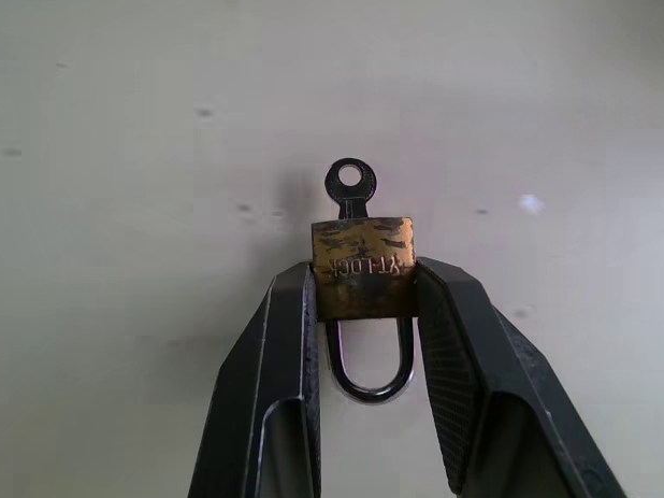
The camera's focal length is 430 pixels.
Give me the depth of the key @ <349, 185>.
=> 10.6cm from the camera.
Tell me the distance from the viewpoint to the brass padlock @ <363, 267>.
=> It's about 9.5cm away.
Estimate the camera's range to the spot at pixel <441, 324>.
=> The spot at pixel <441, 324> sits about 7.7cm away.
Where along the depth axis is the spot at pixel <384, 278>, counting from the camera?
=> I'd say 9.5cm.
